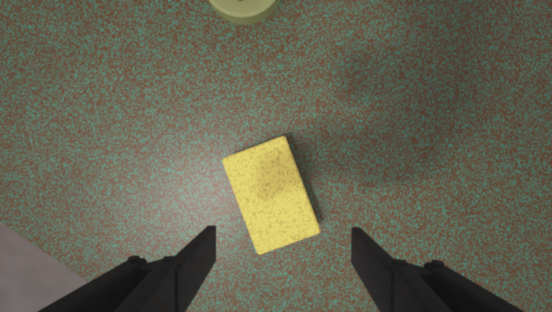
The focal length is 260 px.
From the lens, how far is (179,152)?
1.006 ft

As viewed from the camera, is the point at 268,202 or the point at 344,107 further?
the point at 344,107

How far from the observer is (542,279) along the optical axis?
0.300 m

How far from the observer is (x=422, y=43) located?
29.5 cm

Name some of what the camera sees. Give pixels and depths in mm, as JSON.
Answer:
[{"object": "sponge", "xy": [271, 195], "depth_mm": 272}]

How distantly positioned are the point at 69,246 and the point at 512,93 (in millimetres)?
546

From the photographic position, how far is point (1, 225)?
0.651 m

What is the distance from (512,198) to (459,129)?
0.100m

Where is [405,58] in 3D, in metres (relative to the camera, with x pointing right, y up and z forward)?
(0.146, 0.110, 0.296)

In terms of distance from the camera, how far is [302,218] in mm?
272

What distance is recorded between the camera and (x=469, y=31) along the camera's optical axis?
0.960 ft

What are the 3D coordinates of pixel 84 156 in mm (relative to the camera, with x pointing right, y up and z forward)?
(-227, -1, 310)

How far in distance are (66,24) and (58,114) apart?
10.6 cm

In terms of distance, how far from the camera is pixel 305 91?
0.300 m

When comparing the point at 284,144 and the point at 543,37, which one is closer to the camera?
the point at 284,144

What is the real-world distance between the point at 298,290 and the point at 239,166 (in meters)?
0.165

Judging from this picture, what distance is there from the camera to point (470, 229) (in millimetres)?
300
